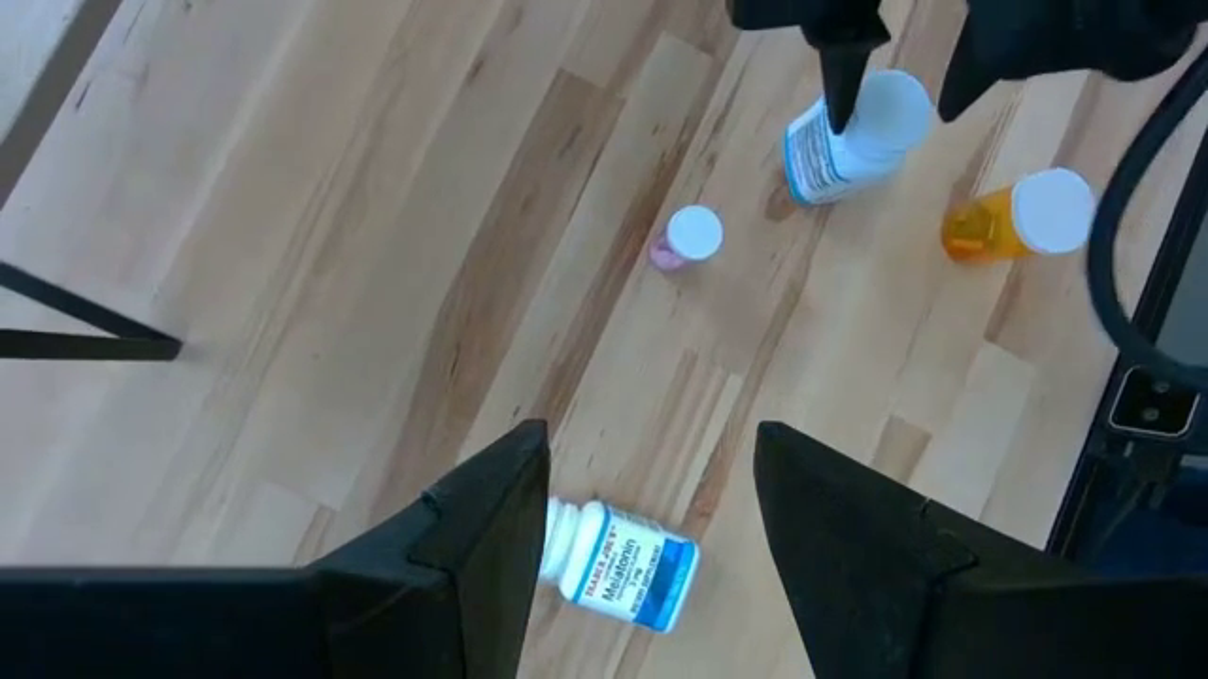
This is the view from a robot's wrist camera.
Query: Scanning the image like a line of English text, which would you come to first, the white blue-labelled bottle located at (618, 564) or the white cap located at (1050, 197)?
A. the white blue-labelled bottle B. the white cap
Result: A.
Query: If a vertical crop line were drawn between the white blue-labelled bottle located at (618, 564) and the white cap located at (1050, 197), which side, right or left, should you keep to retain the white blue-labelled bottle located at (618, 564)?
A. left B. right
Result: A.
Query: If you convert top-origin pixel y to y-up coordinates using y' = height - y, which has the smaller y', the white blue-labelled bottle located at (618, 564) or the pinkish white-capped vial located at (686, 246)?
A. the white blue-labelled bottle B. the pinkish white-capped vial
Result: A.
